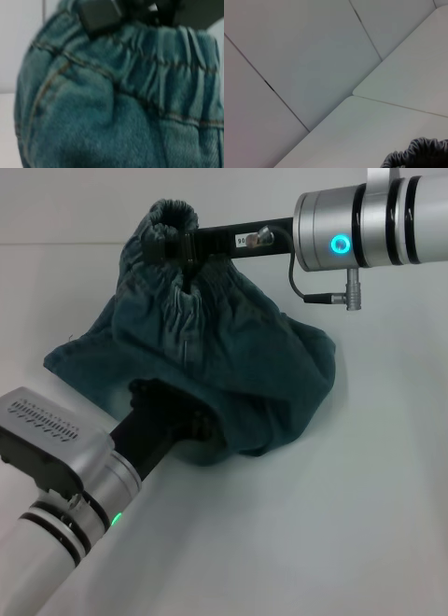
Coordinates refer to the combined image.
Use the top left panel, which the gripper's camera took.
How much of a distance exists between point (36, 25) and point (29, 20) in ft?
0.073

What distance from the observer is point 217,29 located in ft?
3.057

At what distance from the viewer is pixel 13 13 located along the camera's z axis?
94.1cm

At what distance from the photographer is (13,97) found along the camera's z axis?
2.953 feet

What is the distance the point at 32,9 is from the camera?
96.9cm

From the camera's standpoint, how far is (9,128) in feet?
2.003

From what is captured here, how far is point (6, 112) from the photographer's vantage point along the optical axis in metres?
0.722

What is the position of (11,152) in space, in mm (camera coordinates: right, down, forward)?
(-149, 102, 490)

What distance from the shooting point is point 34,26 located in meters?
0.979

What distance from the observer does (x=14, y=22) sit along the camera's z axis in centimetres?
94.7

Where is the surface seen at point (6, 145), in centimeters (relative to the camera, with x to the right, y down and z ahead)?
(-16.7, 9.8, 51.7)
